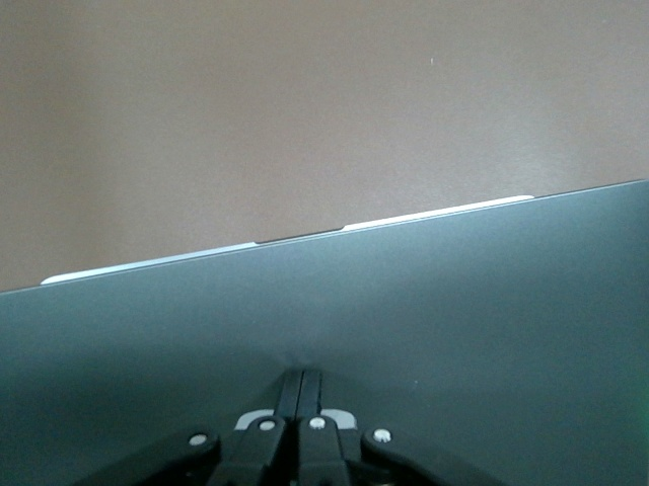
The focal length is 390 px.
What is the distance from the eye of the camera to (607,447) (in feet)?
0.518

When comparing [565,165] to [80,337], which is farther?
[565,165]

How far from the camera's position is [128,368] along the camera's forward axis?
15.4 cm

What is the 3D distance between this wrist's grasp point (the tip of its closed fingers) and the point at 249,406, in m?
0.022

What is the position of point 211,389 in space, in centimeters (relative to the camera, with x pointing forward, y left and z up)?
(15.5, 4.6, -5.6)

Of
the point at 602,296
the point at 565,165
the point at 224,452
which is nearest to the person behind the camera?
the point at 224,452

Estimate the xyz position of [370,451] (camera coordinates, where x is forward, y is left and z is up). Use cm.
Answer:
(10.5, -1.2, -5.5)

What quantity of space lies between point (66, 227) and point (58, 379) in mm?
112

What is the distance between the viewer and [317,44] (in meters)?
0.260

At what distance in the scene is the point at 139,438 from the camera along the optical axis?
0.158 metres

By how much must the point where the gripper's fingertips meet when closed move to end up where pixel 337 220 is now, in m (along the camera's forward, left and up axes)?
(0.075, -0.016, 0.079)

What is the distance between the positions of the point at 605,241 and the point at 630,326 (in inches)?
1.39

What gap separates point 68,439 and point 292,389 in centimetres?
9.7

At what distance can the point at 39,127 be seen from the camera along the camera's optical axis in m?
0.242

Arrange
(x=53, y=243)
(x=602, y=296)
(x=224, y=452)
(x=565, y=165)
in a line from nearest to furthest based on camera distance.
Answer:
(x=224, y=452), (x=602, y=296), (x=53, y=243), (x=565, y=165)

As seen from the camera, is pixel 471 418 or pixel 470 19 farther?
pixel 470 19

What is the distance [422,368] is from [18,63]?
301 mm

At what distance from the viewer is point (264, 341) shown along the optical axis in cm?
15.3

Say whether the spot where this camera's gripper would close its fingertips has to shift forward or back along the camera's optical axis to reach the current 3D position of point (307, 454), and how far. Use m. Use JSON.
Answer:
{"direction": "back", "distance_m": 0.065}

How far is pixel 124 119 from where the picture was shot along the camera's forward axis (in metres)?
0.245

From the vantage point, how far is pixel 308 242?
149 millimetres

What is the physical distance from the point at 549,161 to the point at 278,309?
0.676 feet

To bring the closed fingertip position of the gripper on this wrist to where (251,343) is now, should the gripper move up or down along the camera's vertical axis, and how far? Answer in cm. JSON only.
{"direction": "up", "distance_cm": 2.5}

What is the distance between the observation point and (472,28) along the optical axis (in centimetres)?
26.6

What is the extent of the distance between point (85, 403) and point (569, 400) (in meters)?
0.193

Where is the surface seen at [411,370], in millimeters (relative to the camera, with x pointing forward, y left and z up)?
(154, -33, -48)

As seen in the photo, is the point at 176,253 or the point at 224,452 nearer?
the point at 224,452
